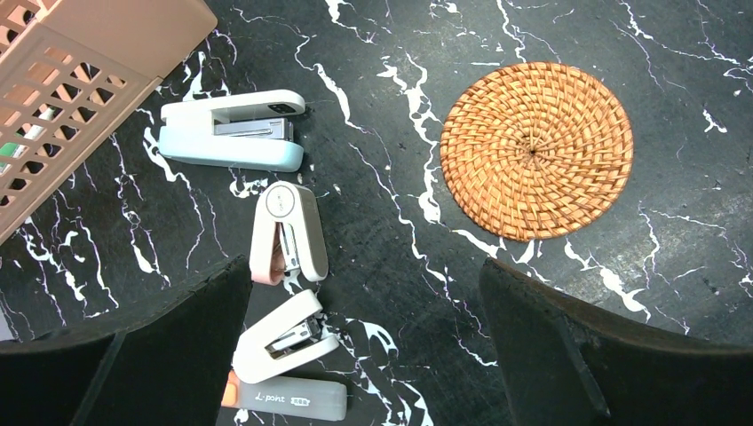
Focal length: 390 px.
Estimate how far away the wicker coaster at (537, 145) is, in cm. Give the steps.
Actual size ~ 10.6 cm
Edges: (443, 169), (631, 131)
Size in the image = sqrt((631 - 443)**2 + (169 - 131)**2) = 192 px
Depth = focal length * actual size / size in the image = 390 * 10.6 / 192 = 21.5 cm
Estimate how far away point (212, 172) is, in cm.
28.5
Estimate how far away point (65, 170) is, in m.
0.315
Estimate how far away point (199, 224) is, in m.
0.286
